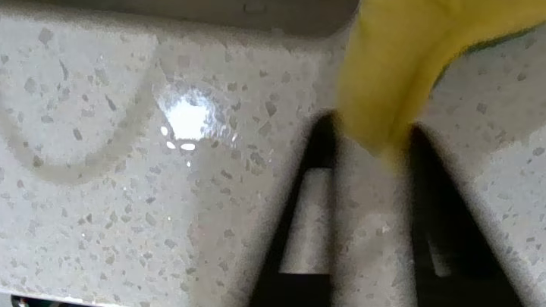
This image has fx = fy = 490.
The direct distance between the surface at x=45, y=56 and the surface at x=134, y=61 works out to 0.028 m.
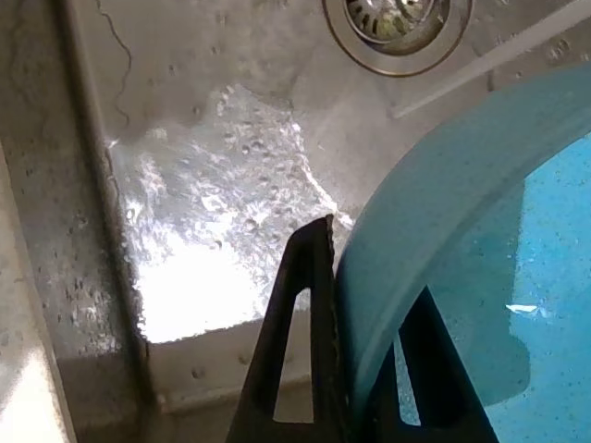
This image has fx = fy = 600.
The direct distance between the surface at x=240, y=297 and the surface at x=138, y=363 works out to 0.087 m.
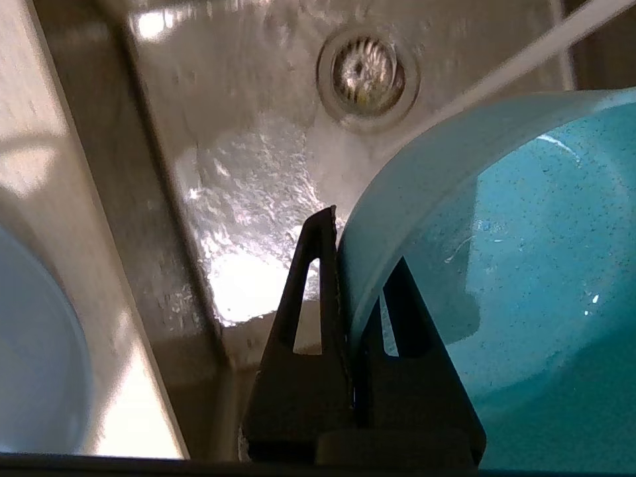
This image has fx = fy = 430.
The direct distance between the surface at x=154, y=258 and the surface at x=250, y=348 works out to 0.195 m.
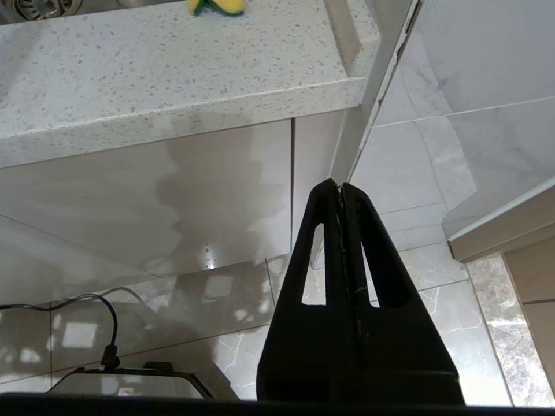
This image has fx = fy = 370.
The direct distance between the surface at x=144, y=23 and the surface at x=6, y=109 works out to 0.119 m.
